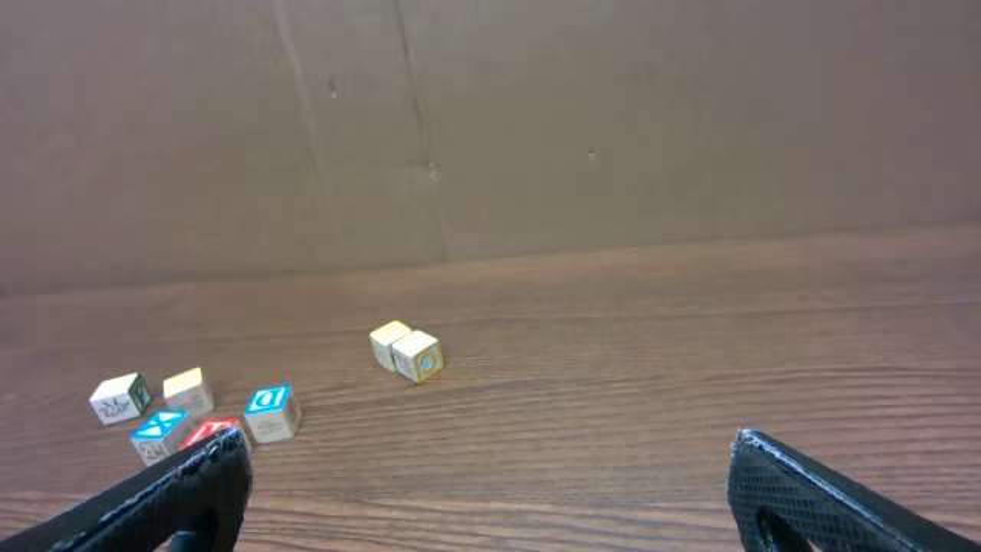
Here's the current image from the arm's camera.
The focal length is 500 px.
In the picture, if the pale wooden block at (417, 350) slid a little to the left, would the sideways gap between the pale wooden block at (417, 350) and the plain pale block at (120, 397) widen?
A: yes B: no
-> B
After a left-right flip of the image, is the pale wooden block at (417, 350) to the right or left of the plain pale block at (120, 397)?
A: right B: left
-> B
